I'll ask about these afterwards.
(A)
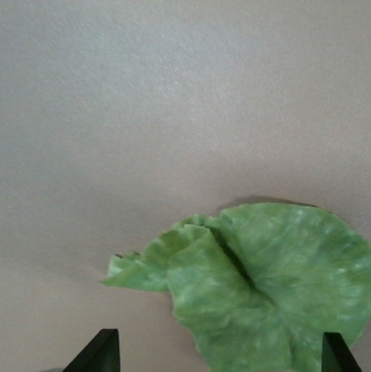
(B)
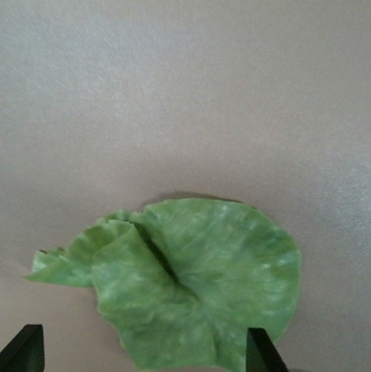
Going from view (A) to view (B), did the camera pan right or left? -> right
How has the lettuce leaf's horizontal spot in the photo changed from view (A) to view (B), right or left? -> left
